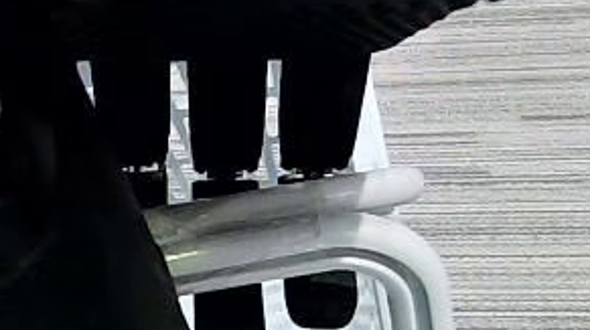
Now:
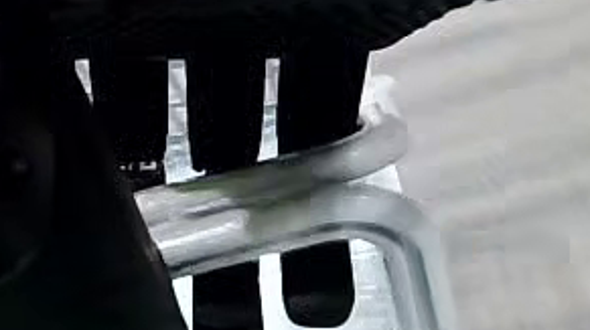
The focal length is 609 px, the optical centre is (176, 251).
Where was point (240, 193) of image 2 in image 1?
moved
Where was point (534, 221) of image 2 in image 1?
out of view
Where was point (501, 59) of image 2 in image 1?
[527, 224]
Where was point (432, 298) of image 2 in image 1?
moved
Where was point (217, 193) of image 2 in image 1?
moved
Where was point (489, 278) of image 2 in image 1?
out of view
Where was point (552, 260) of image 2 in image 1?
out of view
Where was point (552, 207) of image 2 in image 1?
out of view
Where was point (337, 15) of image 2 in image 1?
on the gripper
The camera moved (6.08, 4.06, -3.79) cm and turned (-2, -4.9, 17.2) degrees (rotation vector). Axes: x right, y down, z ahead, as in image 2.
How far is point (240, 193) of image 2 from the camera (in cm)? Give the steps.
In image 1: it moved, so can't triangulate
Depth by eye ≈ 9.9 cm
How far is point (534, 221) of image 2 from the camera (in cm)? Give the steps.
In image 1: out of view, so can't triangulate
Depth by eye ≈ 63.4 cm
